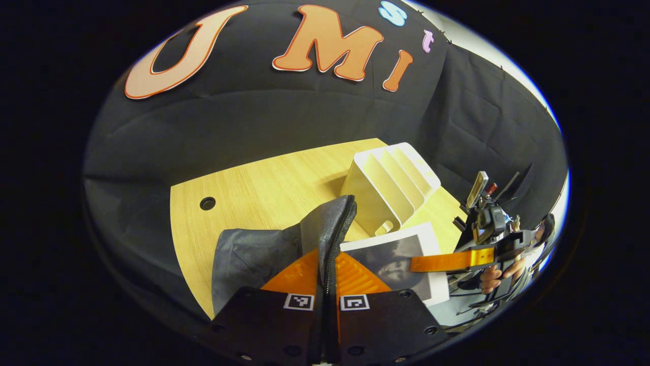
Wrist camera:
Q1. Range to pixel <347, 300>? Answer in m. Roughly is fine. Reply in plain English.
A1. The range from the camera to pixel <347, 300> is 0.06 m.

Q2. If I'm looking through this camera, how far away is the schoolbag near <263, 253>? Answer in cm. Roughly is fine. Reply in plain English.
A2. From where the picture was taken, the schoolbag near <263, 253> is about 34 cm away.

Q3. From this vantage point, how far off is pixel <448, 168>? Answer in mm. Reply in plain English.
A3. Relative to the camera, pixel <448, 168> sits at a depth of 992 mm.

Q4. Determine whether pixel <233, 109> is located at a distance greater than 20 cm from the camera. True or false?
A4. True.

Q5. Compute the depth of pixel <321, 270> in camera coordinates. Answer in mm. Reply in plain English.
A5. The z-distance from the camera to pixel <321, 270> is 99 mm.

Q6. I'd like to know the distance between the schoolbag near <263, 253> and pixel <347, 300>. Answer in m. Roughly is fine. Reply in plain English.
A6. The vector from the schoolbag near <263, 253> to pixel <347, 300> has a length of 0.34 m.

